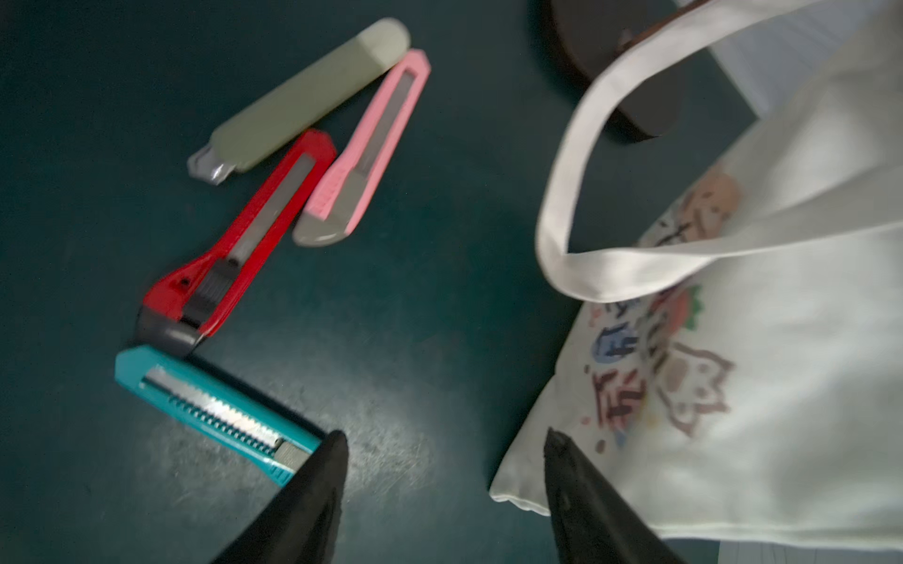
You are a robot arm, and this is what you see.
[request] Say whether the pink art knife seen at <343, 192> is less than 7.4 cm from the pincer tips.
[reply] no
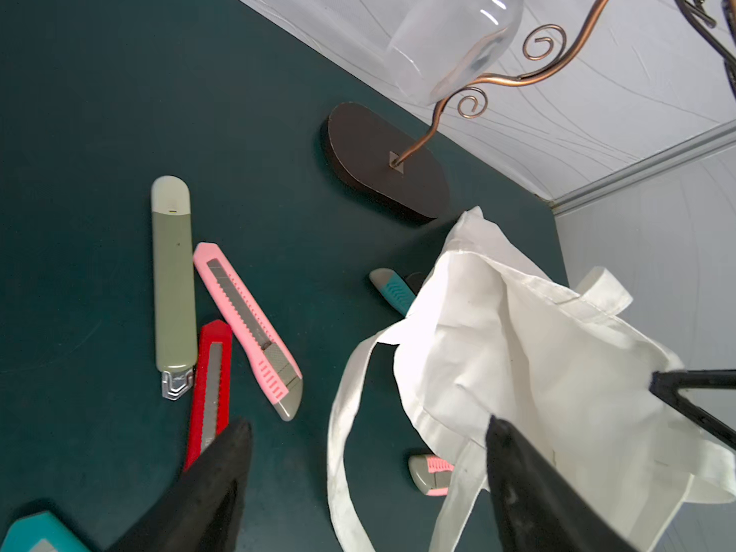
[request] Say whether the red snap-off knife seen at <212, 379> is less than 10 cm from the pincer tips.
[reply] no
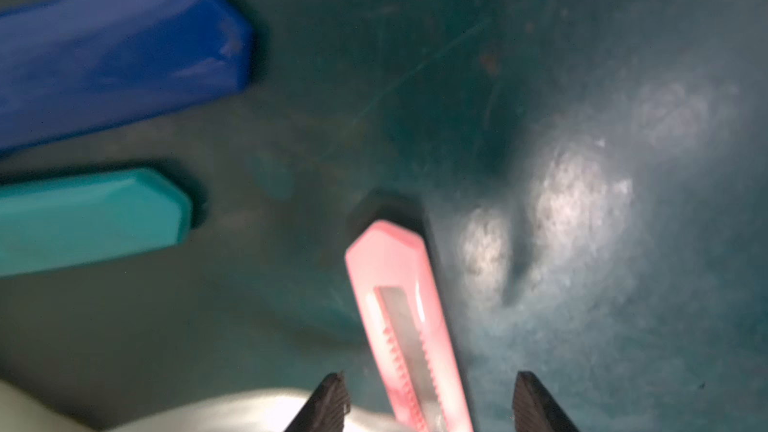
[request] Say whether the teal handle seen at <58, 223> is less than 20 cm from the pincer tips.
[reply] yes
